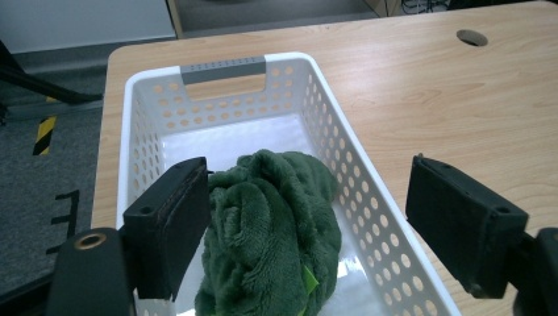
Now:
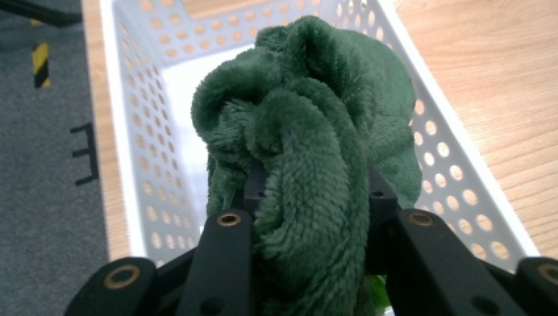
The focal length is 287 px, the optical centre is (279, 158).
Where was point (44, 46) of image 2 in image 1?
[52, 120]
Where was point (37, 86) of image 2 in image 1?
[35, 154]
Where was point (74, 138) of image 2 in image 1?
[57, 205]
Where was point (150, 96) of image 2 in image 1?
[149, 155]
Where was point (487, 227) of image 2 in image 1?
[409, 264]
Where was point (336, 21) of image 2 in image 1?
[303, 110]
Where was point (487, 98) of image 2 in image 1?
hidden
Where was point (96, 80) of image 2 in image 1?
[104, 143]
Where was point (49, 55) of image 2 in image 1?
[54, 128]
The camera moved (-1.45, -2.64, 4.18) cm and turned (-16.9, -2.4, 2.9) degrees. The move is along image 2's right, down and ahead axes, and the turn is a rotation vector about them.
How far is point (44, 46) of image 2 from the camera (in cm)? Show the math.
Same point in image 1: (52, 120)
Lens distortion: small
With the camera's turn undone = (52, 120) rotated by (16.9, 2.4, -2.9) degrees = (50, 43)
Disparity in x = 50 - 44 = 6 px, too small to triangulate
Depth: about 100.9 cm
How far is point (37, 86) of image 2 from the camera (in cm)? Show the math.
Same point in image 1: (35, 154)
Lens distortion: small
With the camera's turn undone = (35, 154) rotated by (16.9, 2.4, -2.9) degrees = (43, 81)
Disparity in x = 43 - 37 = 6 px, too small to triangulate
Depth: about 96.0 cm
